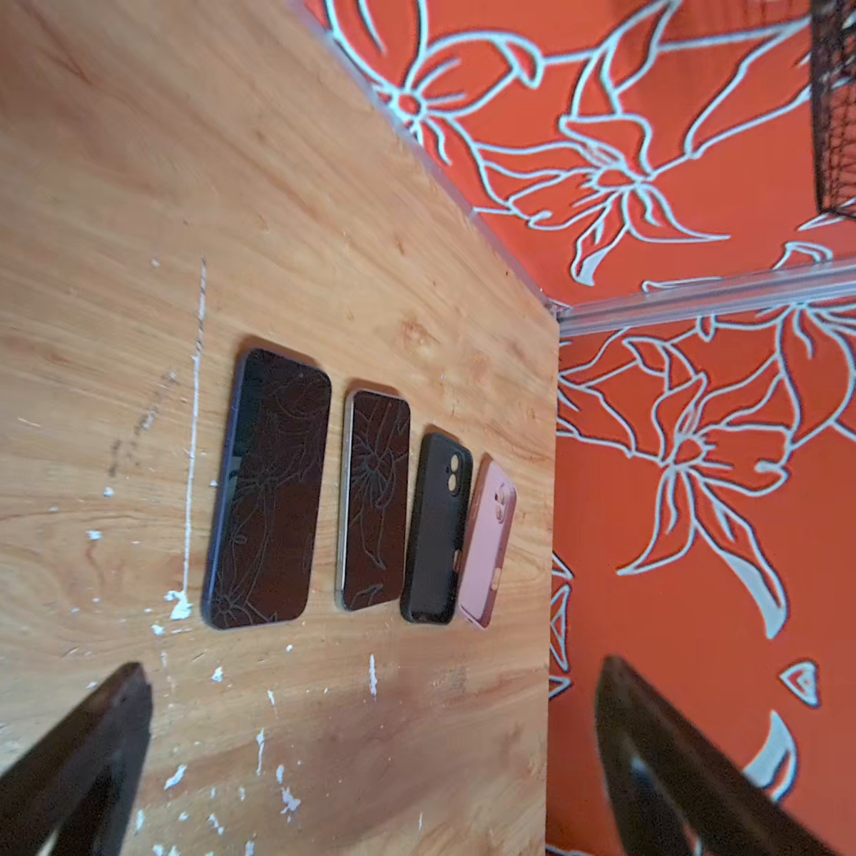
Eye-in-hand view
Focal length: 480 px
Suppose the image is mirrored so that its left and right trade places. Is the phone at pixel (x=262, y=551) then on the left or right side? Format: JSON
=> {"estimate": "right"}
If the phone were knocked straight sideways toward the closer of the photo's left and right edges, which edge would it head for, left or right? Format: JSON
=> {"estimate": "left"}
